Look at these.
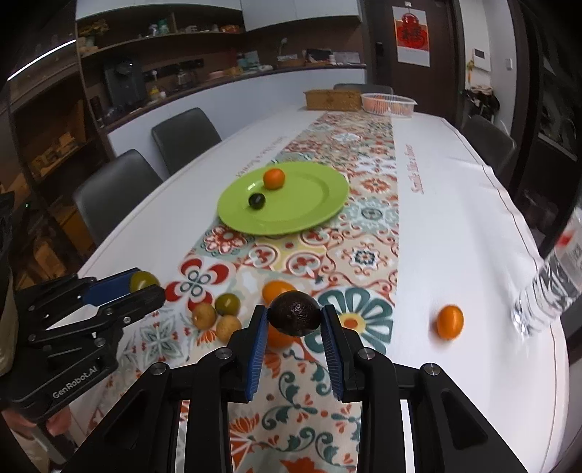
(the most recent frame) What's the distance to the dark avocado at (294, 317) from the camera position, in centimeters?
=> 11.0
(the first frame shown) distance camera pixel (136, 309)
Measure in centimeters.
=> 10.9
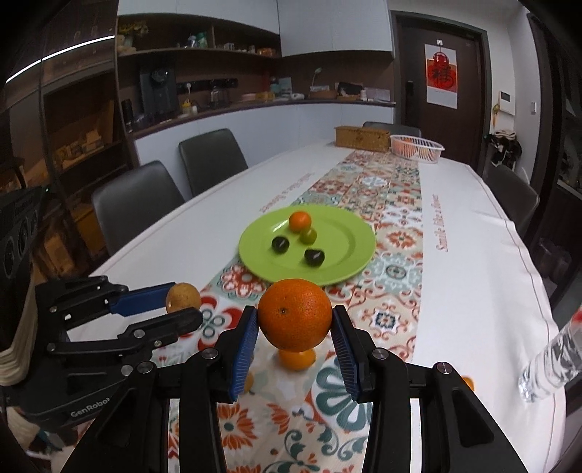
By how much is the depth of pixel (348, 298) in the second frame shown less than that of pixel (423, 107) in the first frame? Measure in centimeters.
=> 136.5
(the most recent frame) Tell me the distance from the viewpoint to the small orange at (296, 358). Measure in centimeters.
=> 19.2
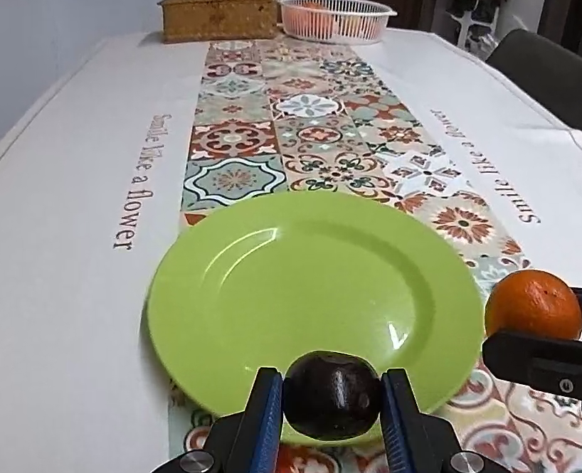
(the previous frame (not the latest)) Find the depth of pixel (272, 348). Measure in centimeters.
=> 22.7
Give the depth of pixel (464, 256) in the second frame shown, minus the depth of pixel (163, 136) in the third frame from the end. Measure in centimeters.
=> -54.1
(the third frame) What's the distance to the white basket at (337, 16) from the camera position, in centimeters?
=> 82.4
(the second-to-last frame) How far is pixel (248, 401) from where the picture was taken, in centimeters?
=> 17.8
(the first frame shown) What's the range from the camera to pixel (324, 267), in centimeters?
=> 26.1
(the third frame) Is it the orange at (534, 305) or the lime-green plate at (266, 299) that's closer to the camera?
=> orange
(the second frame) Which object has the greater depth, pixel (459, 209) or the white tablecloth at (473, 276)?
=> pixel (459, 209)
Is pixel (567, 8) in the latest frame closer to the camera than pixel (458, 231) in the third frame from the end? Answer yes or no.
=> No
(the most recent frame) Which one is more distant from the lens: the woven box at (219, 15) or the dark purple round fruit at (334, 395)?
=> woven box
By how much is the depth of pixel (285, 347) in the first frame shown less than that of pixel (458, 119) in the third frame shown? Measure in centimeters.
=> 36.7
